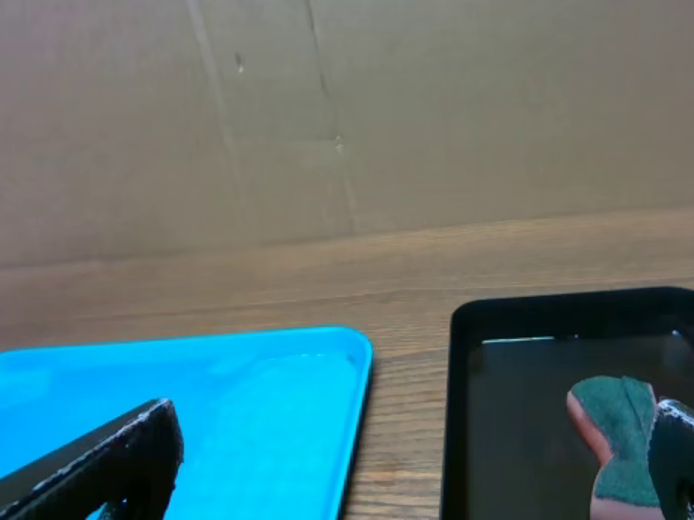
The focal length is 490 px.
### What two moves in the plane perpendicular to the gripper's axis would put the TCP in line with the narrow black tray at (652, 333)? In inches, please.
Move 7.4 inches to the right and 5.9 inches down.

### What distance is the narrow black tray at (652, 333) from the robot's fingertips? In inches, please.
It's 13.7 inches.

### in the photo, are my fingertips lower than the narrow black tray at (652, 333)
Yes.

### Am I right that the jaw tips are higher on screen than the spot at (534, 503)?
Yes.

